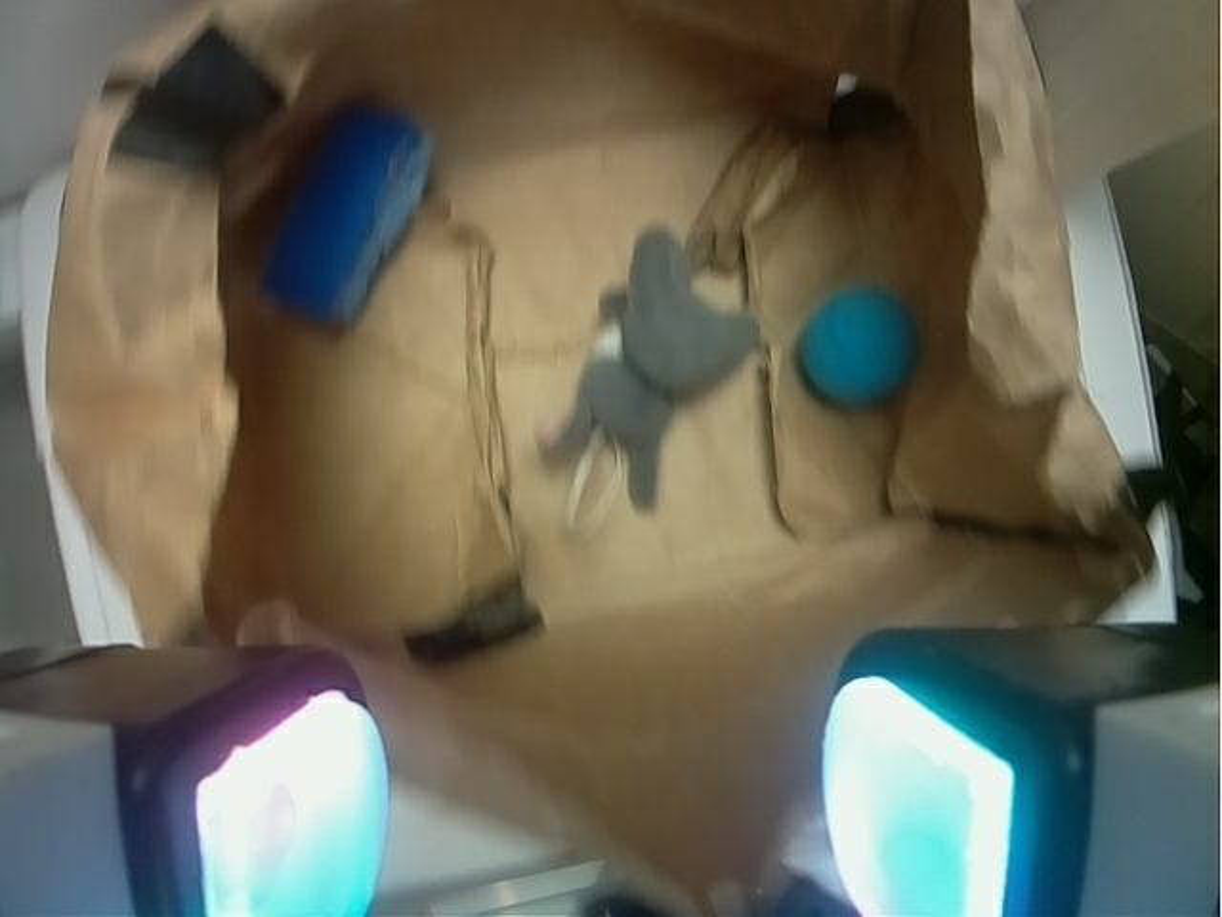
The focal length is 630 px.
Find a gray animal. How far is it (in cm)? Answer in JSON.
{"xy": [653, 365], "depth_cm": 20.4}
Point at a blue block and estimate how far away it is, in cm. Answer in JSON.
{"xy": [346, 213], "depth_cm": 20.1}
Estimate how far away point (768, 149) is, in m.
0.225
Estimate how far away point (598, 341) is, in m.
0.238
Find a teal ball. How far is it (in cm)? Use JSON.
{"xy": [858, 344], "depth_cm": 21.5}
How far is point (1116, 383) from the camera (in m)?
0.257
